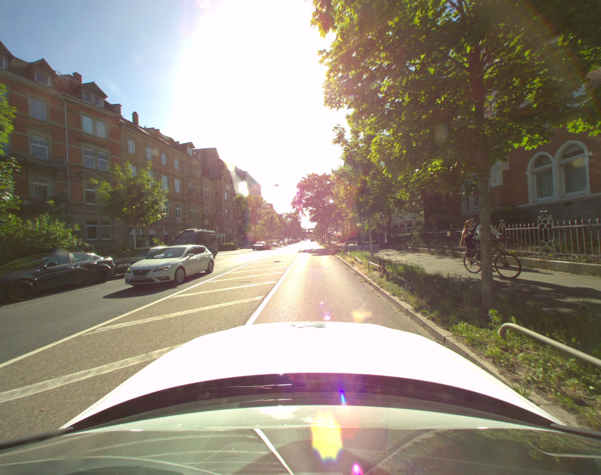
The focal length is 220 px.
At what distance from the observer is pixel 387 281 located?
6.15 meters

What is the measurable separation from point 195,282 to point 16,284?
16.5ft

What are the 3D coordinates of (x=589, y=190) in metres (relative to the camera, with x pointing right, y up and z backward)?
(13.00, 2.04, -10.25)

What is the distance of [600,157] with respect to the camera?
32.3ft

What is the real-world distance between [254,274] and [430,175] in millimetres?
7320

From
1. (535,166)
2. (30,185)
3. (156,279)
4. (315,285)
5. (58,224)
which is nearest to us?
(315,285)

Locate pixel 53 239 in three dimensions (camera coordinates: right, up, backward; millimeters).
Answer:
(-14943, -188, -13372)

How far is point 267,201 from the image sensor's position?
66.3m

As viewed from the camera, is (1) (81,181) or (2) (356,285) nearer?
(2) (356,285)

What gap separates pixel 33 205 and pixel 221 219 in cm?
2517

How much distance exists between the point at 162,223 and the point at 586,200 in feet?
129

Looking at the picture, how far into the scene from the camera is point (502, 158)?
382cm

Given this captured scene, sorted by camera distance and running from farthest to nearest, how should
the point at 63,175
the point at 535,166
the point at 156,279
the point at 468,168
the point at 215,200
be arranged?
the point at 215,200 > the point at 63,175 > the point at 535,166 > the point at 156,279 > the point at 468,168

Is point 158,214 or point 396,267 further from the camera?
point 158,214

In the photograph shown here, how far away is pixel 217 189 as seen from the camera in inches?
1731

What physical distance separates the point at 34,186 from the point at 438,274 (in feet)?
106

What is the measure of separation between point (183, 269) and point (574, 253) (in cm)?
1337

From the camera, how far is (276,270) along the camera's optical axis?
10338 mm

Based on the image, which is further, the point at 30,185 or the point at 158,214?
the point at 30,185

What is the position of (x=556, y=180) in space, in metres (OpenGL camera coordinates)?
(13.03, 2.85, -11.64)

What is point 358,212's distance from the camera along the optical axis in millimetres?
11412

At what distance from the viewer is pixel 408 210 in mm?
21425

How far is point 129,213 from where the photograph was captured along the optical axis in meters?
15.4
